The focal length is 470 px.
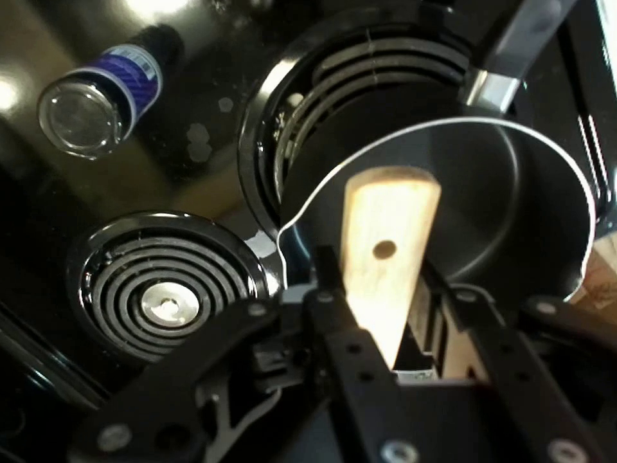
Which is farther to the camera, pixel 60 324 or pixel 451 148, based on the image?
pixel 60 324

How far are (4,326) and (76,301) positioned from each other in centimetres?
8.6

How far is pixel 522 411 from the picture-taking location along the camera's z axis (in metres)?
0.080

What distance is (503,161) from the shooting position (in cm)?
36.0

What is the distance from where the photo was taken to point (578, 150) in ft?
1.299

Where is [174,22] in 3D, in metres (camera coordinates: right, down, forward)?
(-0.094, -0.147, 0.326)

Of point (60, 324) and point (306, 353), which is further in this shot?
point (60, 324)

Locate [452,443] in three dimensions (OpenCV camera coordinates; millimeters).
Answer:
(25, 36, 82)

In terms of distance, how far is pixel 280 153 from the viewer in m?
0.371

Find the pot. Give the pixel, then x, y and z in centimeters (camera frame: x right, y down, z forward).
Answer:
(488, 212), at (14.4, -1.5, 38.9)

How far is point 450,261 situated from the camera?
16.06 inches

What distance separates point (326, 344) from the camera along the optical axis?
0.098 m

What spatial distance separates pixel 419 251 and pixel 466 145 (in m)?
0.228

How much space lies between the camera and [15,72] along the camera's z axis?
0.335 metres

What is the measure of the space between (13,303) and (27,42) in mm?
251

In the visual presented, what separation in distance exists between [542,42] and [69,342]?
48.1cm

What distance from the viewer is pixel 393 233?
0.484 ft

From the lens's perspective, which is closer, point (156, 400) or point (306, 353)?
point (156, 400)
